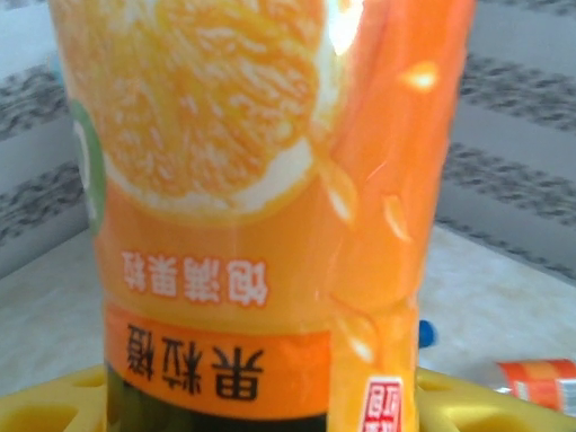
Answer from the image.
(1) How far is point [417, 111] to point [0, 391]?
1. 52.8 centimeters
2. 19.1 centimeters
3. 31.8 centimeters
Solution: 1
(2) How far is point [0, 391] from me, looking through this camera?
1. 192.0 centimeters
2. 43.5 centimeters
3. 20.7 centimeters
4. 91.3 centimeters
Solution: 2
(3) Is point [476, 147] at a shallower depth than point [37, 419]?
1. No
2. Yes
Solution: 1
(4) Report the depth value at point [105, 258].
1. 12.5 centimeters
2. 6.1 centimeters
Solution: 2
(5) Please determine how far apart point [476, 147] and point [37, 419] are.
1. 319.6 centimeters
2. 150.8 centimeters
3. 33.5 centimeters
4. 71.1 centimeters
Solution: 4
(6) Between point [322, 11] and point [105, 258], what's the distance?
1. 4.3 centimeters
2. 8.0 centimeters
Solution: 1
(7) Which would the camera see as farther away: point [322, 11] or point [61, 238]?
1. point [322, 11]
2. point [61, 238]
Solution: 2
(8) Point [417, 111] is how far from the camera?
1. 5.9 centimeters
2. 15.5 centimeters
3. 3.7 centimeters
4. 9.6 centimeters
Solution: 1
